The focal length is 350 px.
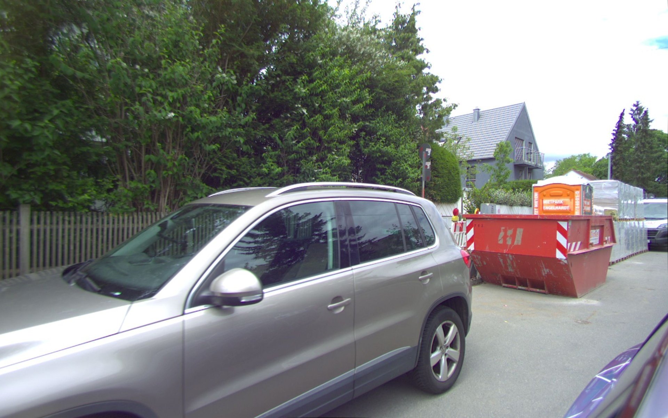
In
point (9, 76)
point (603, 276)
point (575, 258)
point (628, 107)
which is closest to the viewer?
point (9, 76)

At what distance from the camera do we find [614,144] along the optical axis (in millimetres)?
43290

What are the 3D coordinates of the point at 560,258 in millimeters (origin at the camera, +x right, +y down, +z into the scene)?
(3899, 871, 5824)

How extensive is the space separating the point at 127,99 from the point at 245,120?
179 cm

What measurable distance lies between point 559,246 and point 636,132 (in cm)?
5267

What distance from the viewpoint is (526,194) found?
13596 mm

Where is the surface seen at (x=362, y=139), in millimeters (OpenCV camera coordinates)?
(730, -1402, 7672)

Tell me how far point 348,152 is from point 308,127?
1201 millimetres

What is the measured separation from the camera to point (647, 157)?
42153mm

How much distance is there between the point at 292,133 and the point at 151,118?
2.35 meters

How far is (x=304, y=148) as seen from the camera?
6.37m

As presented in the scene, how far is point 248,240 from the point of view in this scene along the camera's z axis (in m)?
3.36

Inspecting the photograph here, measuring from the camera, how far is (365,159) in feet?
26.6

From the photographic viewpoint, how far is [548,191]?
883 cm

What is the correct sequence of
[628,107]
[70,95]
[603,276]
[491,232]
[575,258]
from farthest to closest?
[628,107] > [603,276] > [491,232] > [575,258] > [70,95]

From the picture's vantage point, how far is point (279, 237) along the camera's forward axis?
10.4 ft

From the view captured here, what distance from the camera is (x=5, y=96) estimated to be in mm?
3908

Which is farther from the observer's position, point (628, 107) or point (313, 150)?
point (628, 107)

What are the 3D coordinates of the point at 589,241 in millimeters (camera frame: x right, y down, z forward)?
(4631, 619, 6160)

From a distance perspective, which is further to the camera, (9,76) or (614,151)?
(614,151)

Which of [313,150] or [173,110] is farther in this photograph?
[313,150]

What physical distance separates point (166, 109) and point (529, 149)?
35.2 meters

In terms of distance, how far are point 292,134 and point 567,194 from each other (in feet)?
23.2
